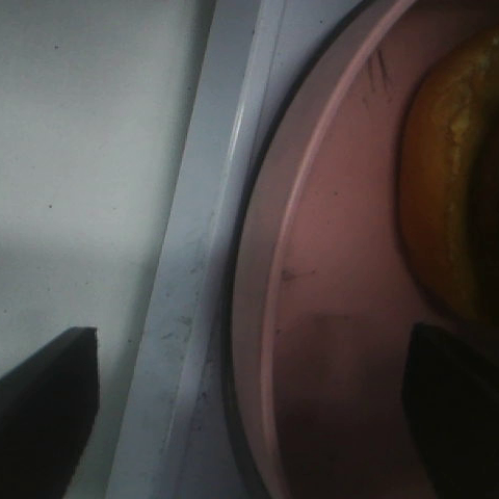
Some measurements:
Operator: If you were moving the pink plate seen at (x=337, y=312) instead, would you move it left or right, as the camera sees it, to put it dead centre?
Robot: left
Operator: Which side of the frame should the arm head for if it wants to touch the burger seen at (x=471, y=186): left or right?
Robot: right
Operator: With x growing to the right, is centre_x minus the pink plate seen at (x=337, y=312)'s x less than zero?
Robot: yes
